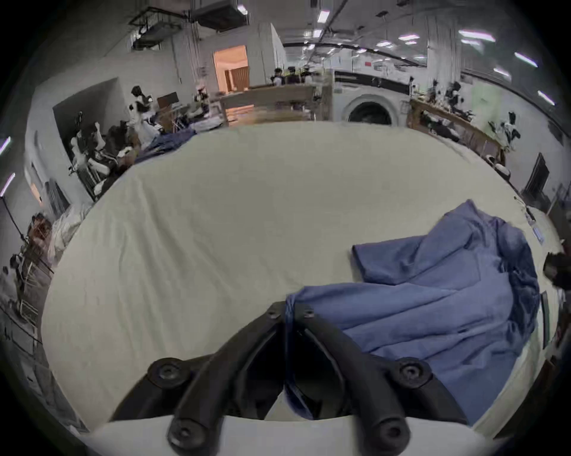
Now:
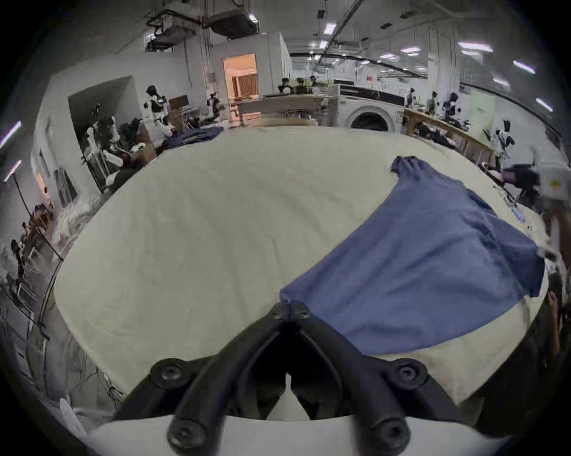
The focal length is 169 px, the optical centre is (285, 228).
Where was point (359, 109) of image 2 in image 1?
[358, 98]
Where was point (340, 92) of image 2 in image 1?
[335, 80]
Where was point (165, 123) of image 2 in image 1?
[152, 123]
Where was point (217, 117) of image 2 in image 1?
[206, 113]
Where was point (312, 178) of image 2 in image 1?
[271, 232]
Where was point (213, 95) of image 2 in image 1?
[201, 91]
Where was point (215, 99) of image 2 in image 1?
[203, 95]
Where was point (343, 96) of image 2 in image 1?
[340, 83]
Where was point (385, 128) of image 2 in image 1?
[387, 119]
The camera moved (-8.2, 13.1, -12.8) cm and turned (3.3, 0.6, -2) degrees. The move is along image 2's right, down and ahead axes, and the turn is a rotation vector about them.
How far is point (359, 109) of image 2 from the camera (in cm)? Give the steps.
Same point in image 1: (358, 98)
Lens distortion: too large to triangulate
Depth by eye ≈ 102.8 cm
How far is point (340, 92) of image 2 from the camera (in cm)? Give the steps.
Same point in image 1: (335, 80)
Lens distortion: too large to triangulate
Depth by eye ≈ 95.5 cm
